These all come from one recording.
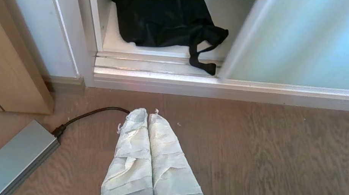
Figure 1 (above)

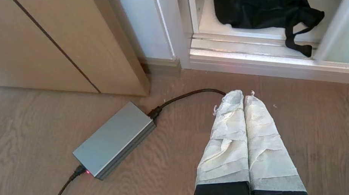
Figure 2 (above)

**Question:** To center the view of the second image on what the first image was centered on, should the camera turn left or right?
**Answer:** Right

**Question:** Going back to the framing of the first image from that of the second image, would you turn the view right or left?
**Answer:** Right

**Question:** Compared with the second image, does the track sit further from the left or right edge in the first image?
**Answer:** Right

